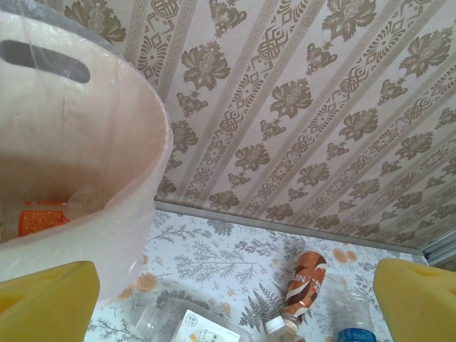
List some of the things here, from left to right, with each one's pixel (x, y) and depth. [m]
white plastic bin: [75, 115]; 0.350 m
clear plastic bottle: [181, 320]; 0.425 m
brown bottle: [305, 283]; 0.507 m
clear plastic bottle: [354, 322]; 0.559 m

